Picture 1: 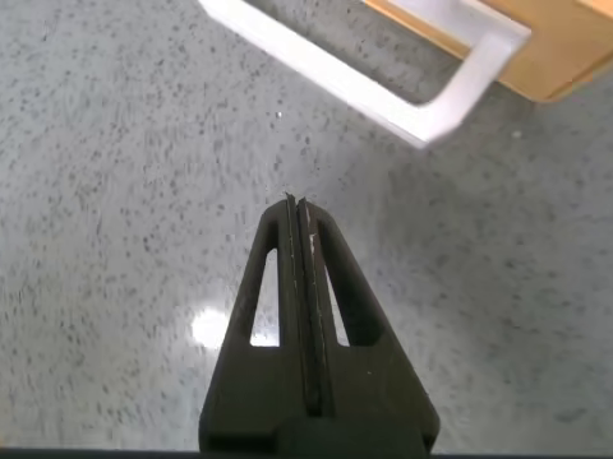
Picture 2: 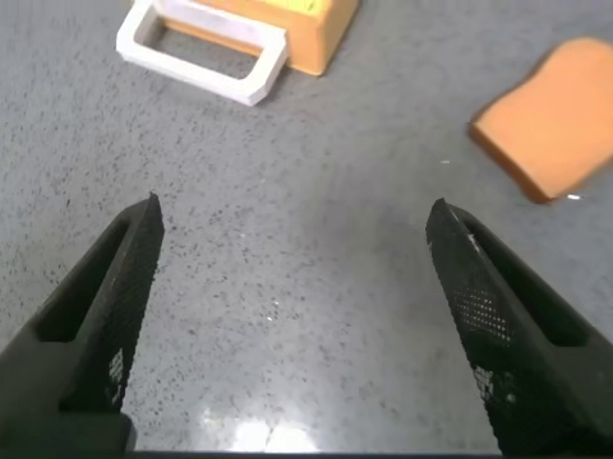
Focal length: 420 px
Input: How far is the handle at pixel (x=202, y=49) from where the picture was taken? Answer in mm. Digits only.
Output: 384
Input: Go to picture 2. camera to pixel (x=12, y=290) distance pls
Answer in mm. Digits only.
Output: 343
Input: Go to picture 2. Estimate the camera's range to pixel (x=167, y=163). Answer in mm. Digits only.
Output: 359
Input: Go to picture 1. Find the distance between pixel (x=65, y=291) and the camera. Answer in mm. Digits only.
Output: 246
